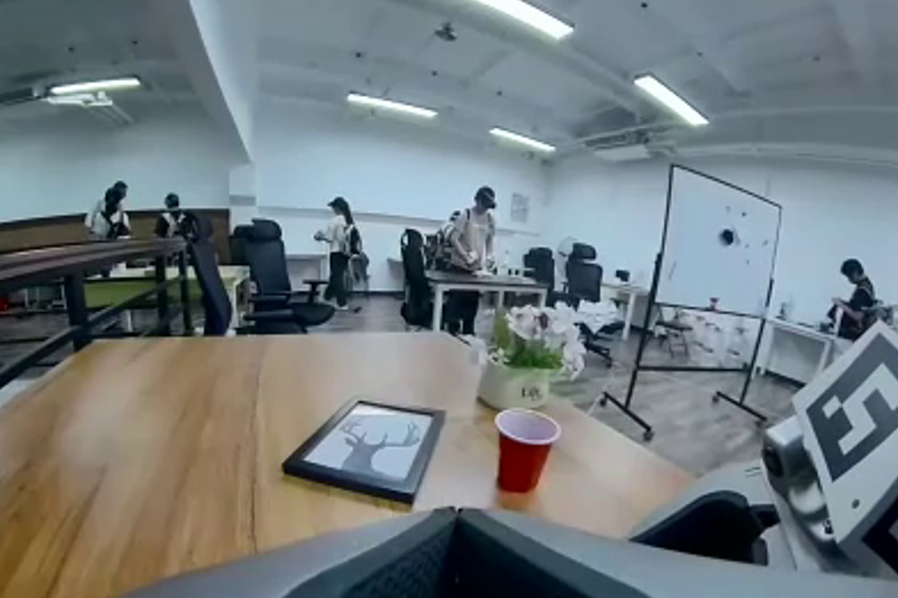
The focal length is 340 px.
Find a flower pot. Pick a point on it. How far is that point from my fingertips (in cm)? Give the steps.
Where the fingertips would meet: at (475, 504), depth ≈ 11.0 cm
Flower pot: at (507, 388), depth ≈ 57.3 cm
Forward = object depth - fingertip depth = 57.3 - 11.0 = 46.3 cm
Right of the fingertips ≈ 8.6 cm
Down from the fingertips ≈ 1.9 cm
Straight-line distance = sqrt(forward^2 + right^2 + down^2) = sqrt(46.3^2 + 8.6^2 + 1.9^2) = 47.1 cm
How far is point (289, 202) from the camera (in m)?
4.930
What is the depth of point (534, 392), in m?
0.584
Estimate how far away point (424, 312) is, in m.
3.021
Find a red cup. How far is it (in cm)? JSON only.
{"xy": [518, 457], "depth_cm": 35.7}
